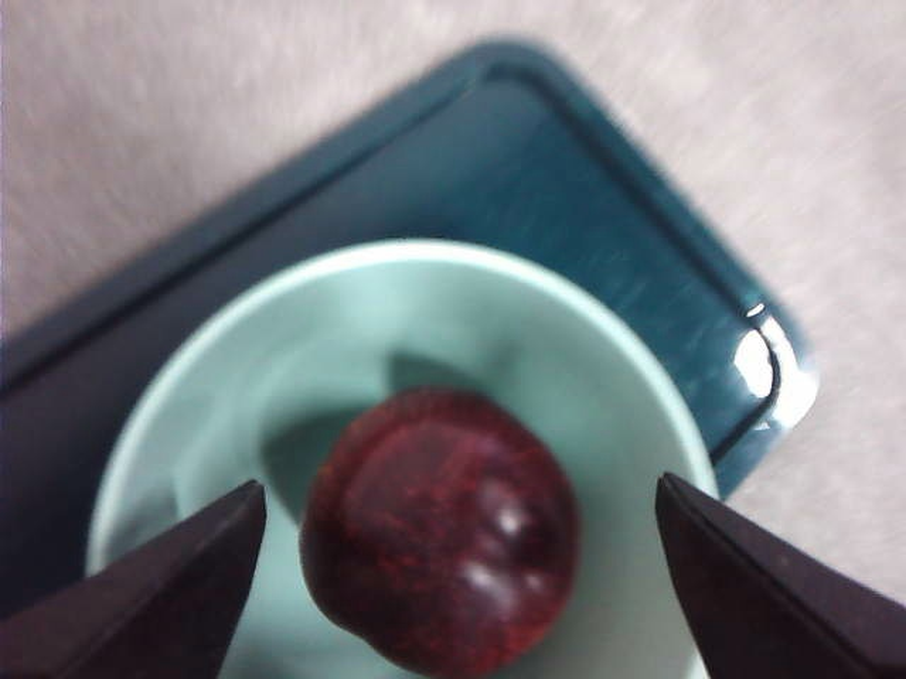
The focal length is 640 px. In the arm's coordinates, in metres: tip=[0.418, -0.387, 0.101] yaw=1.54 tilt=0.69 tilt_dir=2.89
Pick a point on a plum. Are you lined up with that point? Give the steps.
Plum: at (442, 531)
Where the gripper would land if lowered straight down: (462, 497)
Gap right in the picture ~ -0.004 m
Gap up in the picture ~ -0.006 m
Picture right, in the arm's axes = (cos(yaw), sin(yaw)) = (cos(1.54), sin(1.54)) = (0.031, 1.000)
Picture up, in the arm's axes = (-sin(yaw), cos(yaw)) = (-1.000, 0.031)
Move = gap right * picture right + gap up * picture up = -0.004 * (0.031, 1.000) + (-0.006) * (-1.000, 0.031) = (0.006, -0.004) m
Goal = tip + move = (0.418, -0.387) + (0.006, -0.004) = (0.424, -0.391) m
Length of the move = sqrt(0.006**2 + (-0.004)**2) = 0.007 m
Lined up (within 0.02 m)? 0.007 < 0.02, so yes
